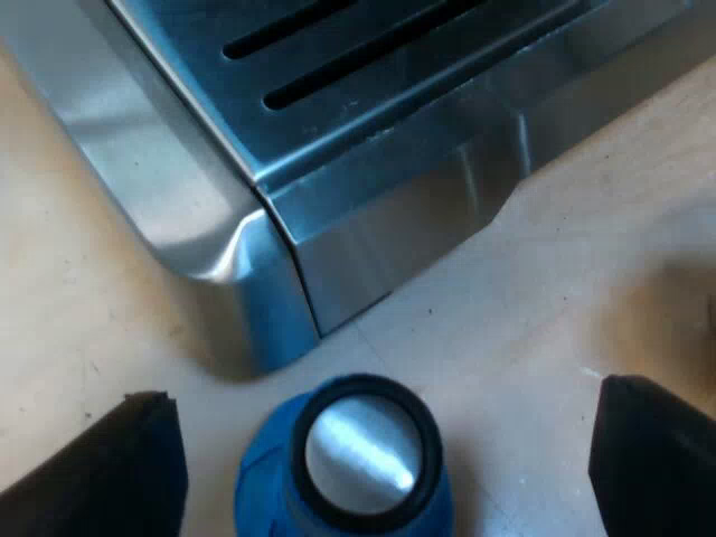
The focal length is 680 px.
Q: What's the camera depth reading for the spot at pixel column 310, row 505? Answer in a sentence.
A: The spot at pixel column 310, row 505 sits 3.9 inches from the camera.
Q: Ranking the espresso machine at column 369, row 213 and the spot at pixel column 572, row 165 by distance from the camera, which comes out farther? Answer in a sentence.
A: Ranking the espresso machine at column 369, row 213 and the spot at pixel column 572, row 165 by depth, the farther comes out as the spot at pixel column 572, row 165.
Q: Quick one: depth of the blue tamper at column 356, row 459? Answer in a sentence.
A: Along the camera's viewing axis, the blue tamper at column 356, row 459 is 4.0 inches out.
Q: Guess how far the spot at pixel column 695, row 232 is from the lens. Answer in a sentence.
A: The range from the camera to the spot at pixel column 695, row 232 is 8.2 inches.
Q: quick q: the spot at pixel column 675, row 62 farther from cam than the spot at pixel column 407, row 519? (Y/N)
A: Y
Q: what is distance of the spot at pixel column 367, row 336 to the camera
Answer in a sentence.
A: From the viewpoint of this photo, the spot at pixel column 367, row 336 is 7.3 inches away.
Q: Guess how far the spot at pixel column 570, row 52 is from the lens. Answer in a sentence.
A: The spot at pixel column 570, row 52 sits 6.3 inches from the camera.
